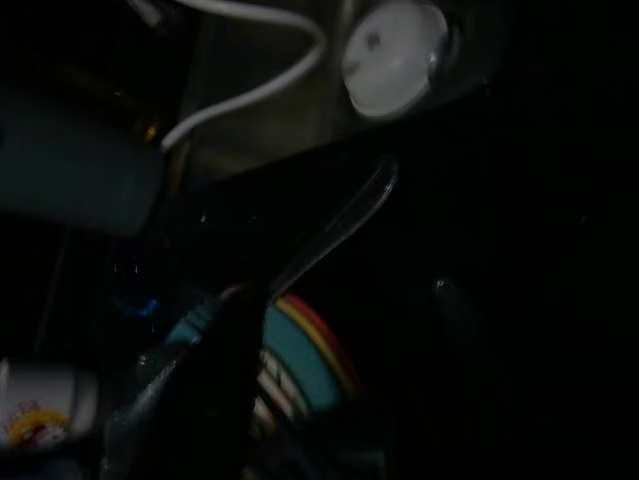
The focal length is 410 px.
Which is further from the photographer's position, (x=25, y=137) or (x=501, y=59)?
(x=25, y=137)

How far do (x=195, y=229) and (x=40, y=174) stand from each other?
13.9 centimetres

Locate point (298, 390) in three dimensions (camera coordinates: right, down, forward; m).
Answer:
(-0.011, 0.075, 0.193)

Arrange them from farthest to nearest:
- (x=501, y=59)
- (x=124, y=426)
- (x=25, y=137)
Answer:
(x=25, y=137)
(x=501, y=59)
(x=124, y=426)

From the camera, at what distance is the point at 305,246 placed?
0.211 metres

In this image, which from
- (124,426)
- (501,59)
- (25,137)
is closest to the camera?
(124,426)

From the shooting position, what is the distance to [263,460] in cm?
13.8

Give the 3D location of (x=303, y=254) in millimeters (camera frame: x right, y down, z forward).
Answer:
(-9, 11, 211)

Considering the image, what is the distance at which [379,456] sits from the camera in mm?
122

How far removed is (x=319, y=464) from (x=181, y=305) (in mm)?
223

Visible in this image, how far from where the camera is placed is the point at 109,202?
0.394 metres

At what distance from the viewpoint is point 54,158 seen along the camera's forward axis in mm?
355

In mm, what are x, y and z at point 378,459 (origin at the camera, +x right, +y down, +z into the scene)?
(18, 69, 122)

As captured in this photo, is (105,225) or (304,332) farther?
(105,225)

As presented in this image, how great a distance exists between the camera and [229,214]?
32.9cm

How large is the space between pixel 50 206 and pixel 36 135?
2.52 inches

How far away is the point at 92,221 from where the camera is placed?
40.0 cm

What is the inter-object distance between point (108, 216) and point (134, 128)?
126mm

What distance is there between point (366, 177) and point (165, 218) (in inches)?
10.63

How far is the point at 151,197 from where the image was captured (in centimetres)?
41.8

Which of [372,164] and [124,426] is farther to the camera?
[372,164]

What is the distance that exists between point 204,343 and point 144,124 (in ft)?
1.534

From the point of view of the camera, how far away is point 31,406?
0.367 meters
